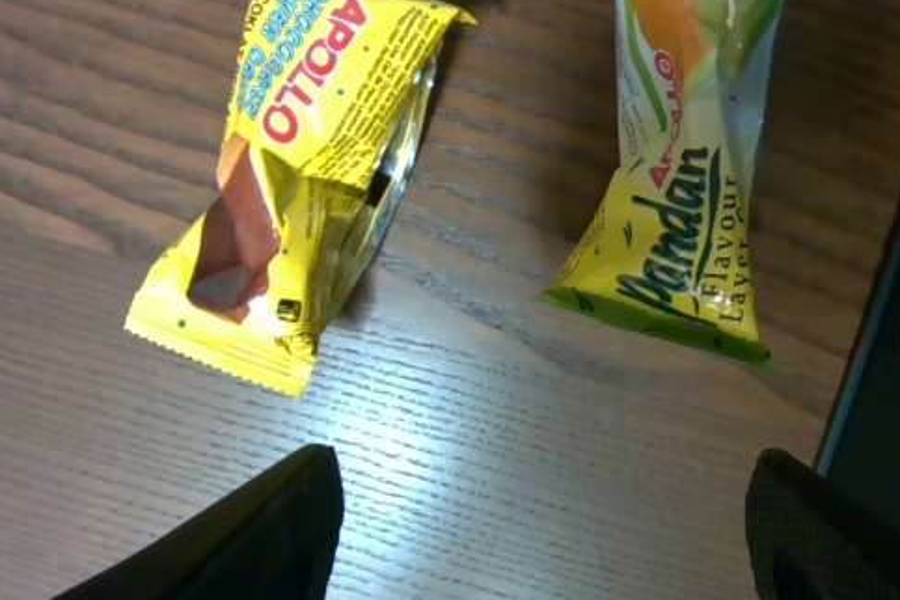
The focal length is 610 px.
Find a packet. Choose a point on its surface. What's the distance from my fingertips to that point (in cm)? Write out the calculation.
Where the fingertips would meet: at (533, 479), depth: about 9.5 cm
Packet: at (246, 286), depth: about 14.9 cm
Forward = object depth - fingertip depth = 14.9 - 9.5 = 5.4 cm
Right of the fingertips: about -7.1 cm
Down from the fingertips: about -2.9 cm
Straight-line distance = sqrt(forward^2 + right^2 + down^2) = sqrt(5.4^2 + (-7.1)^2 + (-2.9)^2) = 9.4 cm
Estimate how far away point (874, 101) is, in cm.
16.5
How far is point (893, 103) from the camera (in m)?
0.17
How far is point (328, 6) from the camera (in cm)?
14.2
